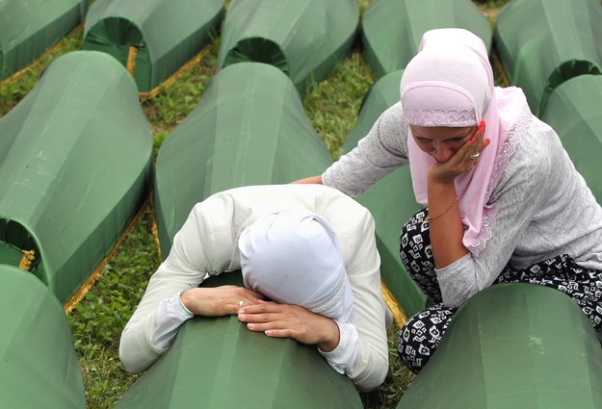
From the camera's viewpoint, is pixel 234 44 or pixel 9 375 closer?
pixel 9 375

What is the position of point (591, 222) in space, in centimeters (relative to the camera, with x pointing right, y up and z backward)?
(67, -4, -244)

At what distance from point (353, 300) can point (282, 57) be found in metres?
1.70

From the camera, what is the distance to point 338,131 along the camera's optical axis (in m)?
3.77

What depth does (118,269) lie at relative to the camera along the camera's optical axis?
3102 millimetres

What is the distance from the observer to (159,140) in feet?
12.1

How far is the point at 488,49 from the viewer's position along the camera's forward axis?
13.8ft

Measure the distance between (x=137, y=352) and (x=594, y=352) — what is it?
0.98 meters

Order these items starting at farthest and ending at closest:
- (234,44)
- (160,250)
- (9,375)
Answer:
(234,44)
(160,250)
(9,375)

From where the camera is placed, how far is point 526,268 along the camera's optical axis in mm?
2473

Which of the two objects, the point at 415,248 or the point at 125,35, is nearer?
the point at 415,248

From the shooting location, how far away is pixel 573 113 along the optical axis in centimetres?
323

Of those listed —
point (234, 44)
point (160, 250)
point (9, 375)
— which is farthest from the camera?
point (234, 44)

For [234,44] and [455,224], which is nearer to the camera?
[455,224]

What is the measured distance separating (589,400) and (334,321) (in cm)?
54

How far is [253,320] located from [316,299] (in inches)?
5.4

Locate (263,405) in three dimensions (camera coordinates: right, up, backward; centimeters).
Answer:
(-7, -39, -206)

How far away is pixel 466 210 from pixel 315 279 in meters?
0.41

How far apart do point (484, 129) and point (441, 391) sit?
0.56 meters

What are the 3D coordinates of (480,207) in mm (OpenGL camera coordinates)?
(387, -6, -2285)

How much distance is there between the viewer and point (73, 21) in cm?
441

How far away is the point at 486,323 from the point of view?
2.28m

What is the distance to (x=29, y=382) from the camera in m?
2.24
